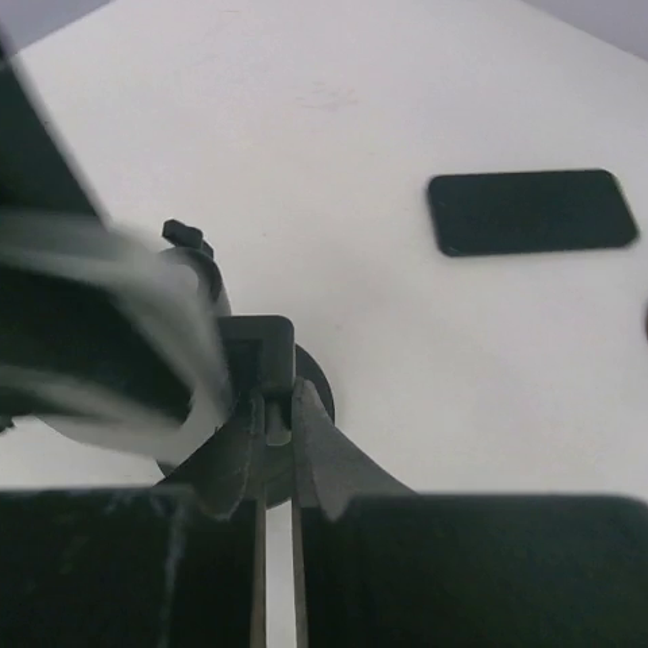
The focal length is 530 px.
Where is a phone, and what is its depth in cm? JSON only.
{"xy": [539, 209], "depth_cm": 38.5}
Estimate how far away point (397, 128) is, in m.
0.44
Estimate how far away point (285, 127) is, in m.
0.44
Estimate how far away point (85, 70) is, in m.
0.49
